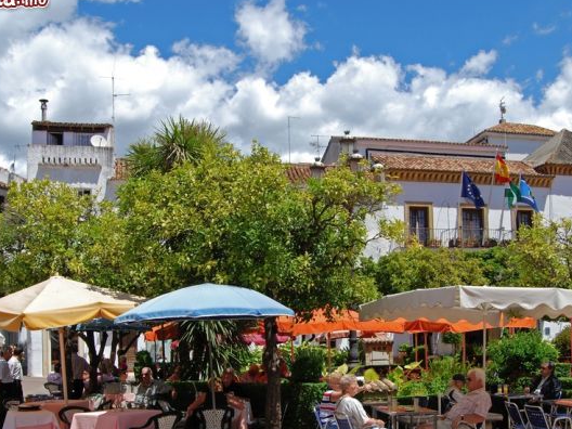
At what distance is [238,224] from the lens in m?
11.2

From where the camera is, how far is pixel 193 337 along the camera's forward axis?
47.5 ft

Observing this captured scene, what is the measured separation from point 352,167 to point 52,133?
2265cm

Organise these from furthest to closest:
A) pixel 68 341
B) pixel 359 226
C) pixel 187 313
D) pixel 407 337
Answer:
pixel 407 337
pixel 68 341
pixel 359 226
pixel 187 313

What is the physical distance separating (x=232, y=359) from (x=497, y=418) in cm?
628

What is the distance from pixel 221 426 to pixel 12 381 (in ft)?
19.4

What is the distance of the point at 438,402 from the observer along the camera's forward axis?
12.0m

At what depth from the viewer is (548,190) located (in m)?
41.7

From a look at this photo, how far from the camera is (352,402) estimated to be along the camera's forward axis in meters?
10.1

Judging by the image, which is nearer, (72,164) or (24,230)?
(24,230)

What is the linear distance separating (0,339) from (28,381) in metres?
5.96

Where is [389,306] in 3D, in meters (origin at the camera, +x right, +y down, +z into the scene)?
(1.63, 1.44, 12.48)

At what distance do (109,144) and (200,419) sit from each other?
3190 centimetres

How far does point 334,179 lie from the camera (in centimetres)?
1141

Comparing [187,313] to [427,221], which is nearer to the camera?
[187,313]

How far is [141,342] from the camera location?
42911 millimetres

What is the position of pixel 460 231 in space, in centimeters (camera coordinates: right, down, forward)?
(871, 84, 3957)

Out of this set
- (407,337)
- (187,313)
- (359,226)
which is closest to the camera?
(187,313)

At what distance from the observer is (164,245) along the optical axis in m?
12.2

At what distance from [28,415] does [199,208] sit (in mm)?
3778

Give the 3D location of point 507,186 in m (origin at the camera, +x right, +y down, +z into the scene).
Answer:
(11.33, -1.41, 40.72)

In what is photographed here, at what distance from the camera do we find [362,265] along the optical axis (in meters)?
13.3

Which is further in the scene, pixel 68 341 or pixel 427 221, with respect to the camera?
pixel 427 221
